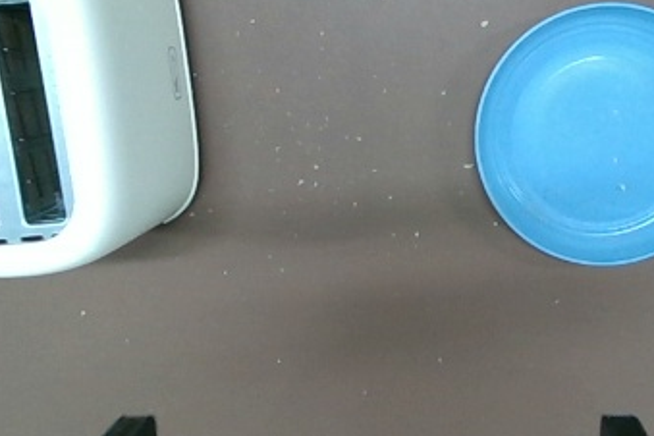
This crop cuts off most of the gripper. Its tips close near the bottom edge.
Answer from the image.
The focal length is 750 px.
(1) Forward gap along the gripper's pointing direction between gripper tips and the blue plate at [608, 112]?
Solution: 41.6 cm.
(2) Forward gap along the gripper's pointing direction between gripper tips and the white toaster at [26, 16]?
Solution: 29.9 cm.
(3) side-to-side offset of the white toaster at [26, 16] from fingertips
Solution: 23.6 cm left.
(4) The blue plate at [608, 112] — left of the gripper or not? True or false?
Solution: False.
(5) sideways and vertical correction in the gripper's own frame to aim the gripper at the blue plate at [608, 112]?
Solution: 14.7 cm right / 5.4 cm up.
